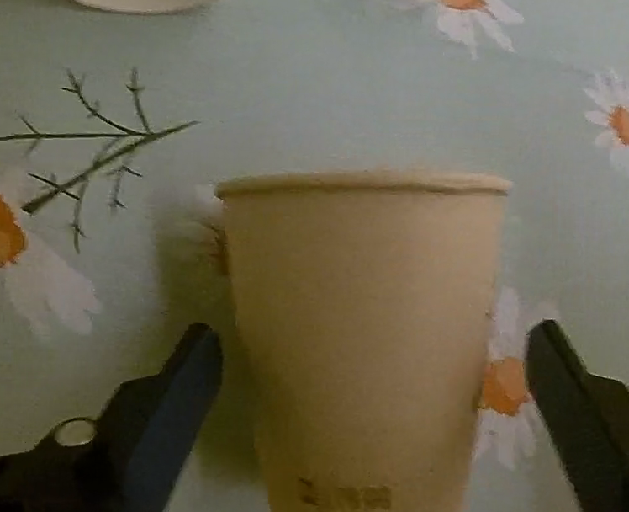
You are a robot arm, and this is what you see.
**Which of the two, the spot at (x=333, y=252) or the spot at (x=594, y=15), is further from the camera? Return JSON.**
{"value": "spot at (x=594, y=15)"}

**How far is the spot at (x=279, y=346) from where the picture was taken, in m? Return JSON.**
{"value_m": 0.104}

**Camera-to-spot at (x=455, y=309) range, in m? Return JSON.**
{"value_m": 0.099}

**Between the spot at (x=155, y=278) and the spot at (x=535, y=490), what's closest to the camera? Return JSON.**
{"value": "spot at (x=155, y=278)"}

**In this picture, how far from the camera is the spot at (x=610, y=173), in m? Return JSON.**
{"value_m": 0.196}

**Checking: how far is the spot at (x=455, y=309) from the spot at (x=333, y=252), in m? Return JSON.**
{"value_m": 0.027}

